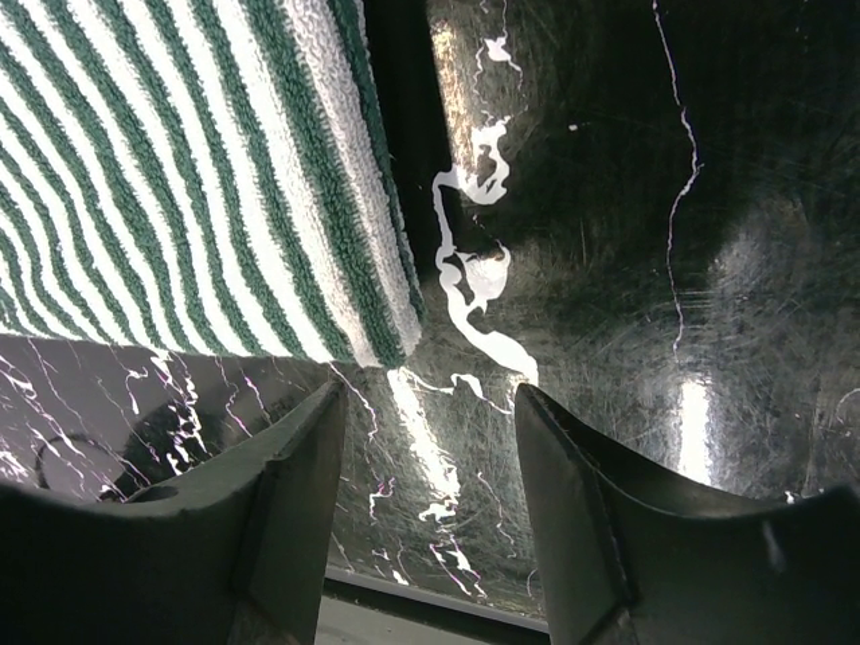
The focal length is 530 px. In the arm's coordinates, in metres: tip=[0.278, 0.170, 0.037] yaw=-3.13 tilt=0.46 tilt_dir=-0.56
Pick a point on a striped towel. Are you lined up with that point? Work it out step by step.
Striped towel: at (198, 198)
Spot straight below the gripper: (464, 339)
Gap right in the image: about -0.070 m
Gap up in the image: about 0.048 m
Image right, in the arm's axes = (cos(yaw), sin(yaw)) = (cos(-3.13), sin(-3.13)) = (-1.000, -0.012)
Image up, in the arm's axes = (-sin(yaw), cos(yaw)) = (0.012, -1.000)
Move = gap right * image right + gap up * image up = -0.070 * (-1.000, -0.012) + 0.048 * (0.012, -1.000) = (0.071, -0.047) m
Target = tip + move = (0.278, 0.170) + (0.071, -0.047) = (0.349, 0.123) m
Distance to move = sqrt(0.071^2 + (-0.047)^2) = 0.085 m
Lined up (within 0.02 m)? 0.085 >= 0.02, so no
